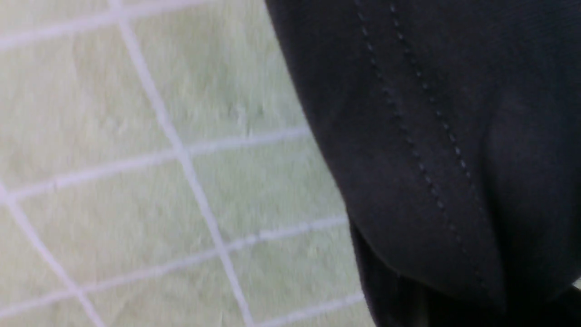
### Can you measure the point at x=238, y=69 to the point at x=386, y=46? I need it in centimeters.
3.7 centimeters

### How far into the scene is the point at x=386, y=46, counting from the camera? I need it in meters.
0.101 meters

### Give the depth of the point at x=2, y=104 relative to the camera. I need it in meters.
0.097 meters

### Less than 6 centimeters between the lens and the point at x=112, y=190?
no

